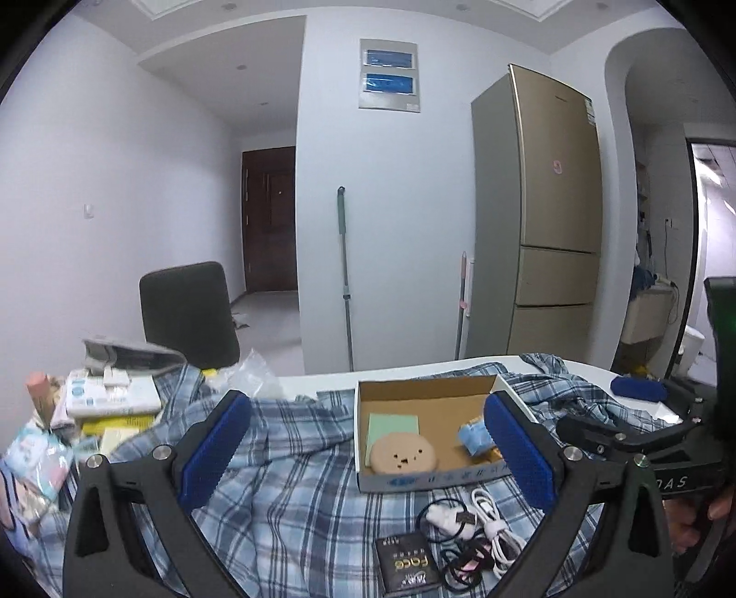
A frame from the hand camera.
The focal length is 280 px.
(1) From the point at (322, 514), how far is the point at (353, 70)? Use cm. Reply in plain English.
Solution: The segment joining the point at (322, 514) and the point at (353, 70) has a length of 174.6cm.
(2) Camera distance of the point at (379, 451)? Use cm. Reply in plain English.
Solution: The point at (379, 451) sits 30.9cm from the camera.
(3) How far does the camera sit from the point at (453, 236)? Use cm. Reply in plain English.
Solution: The camera is separated from the point at (453, 236) by 143.0cm.
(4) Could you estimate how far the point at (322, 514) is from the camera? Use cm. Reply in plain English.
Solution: The distance between the lens and the point at (322, 514) is 23.5cm.
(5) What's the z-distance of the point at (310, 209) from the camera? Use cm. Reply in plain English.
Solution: Measured from the camera, the point at (310, 209) is 133.6cm away.
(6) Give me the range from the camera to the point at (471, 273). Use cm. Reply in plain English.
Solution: The z-distance from the camera to the point at (471, 273) is 149.8cm.
